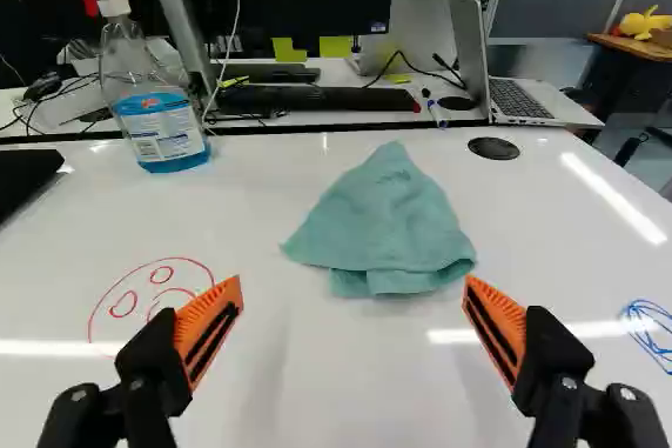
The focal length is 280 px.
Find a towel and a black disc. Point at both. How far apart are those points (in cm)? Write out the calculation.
Towel: pixel (383, 229), depth ≈ 30.6 cm
Black disc: pixel (491, 147), depth ≈ 52.4 cm
Offset across the image ≈ 27.3 cm
Depth offset = 52.4 − 30.6 = 21.8 cm
Distance = √(offset across the image² + depth offset²) = √(27.3² + 21.8²) = 34.9 cm
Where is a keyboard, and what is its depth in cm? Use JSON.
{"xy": [515, 102], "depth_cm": 64.9}
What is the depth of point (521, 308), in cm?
13.8
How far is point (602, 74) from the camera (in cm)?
184.2
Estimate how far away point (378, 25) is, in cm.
62.2
